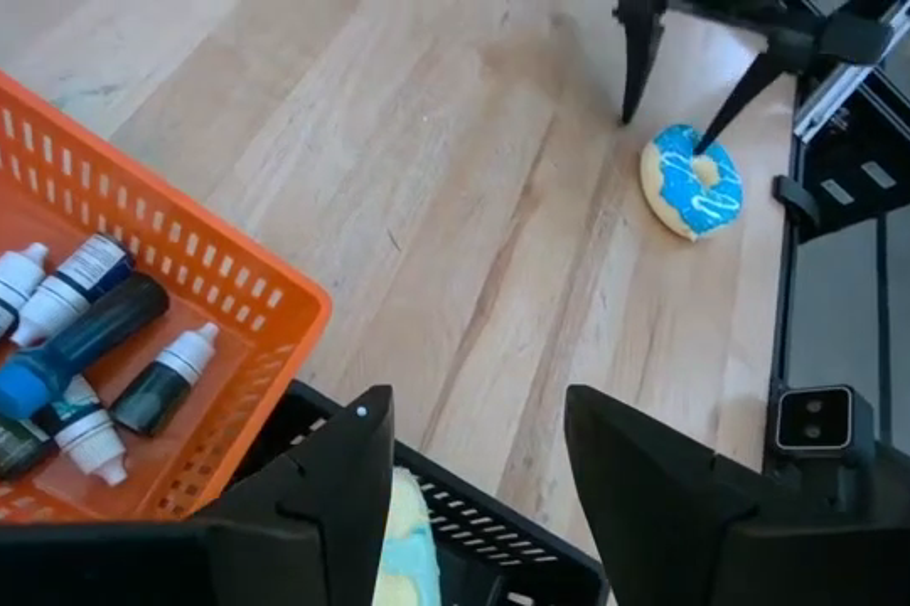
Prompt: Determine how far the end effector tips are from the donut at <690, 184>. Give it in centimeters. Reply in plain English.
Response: Straight-line range from the fingertips to the donut at <690, 184>: 32.2 centimeters.

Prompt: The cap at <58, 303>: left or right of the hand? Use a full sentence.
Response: To bring the tool in line with the cap at <58, 303>, nudge it left.

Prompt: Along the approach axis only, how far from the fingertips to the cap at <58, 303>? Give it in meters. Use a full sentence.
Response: Along where the gripper points, the separation between its tips and the cap at <58, 303> is 0.085 meters.

